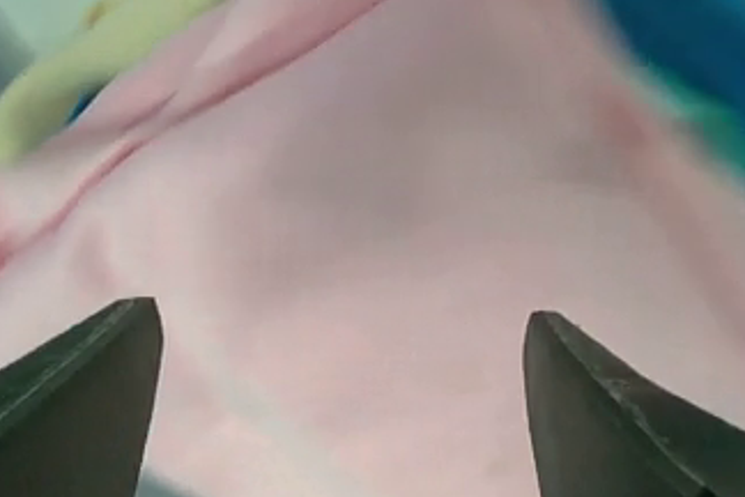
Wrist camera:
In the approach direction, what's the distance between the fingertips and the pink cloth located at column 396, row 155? ~0.059 m
